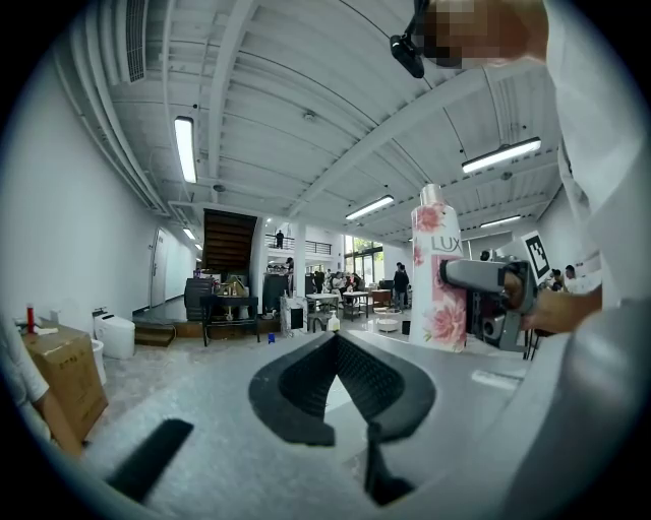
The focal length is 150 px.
Which one is less deep in the scene, the bottle at [434, 278] or point [268, 158]?
A. point [268, 158]
B. the bottle at [434, 278]

B

Which is nearer to us in this shot, point [220, 219] or point [241, 229]?
A. point [220, 219]
B. point [241, 229]

A

Farther one, point [331, 171] or point [344, 127]?
A. point [331, 171]
B. point [344, 127]

A

Estimate the distance that separates the bottle at [434, 278] and point [344, 127].
A. 126 cm
B. 206 cm
C. 77 cm

B

Estimate depth: point [440, 251].
A. 14 cm
B. 71 cm
C. 25 cm
D. 42 cm

A

Give the depth of point [388, 244] relative to the camera.
A. 343 cm
B. 558 cm

B

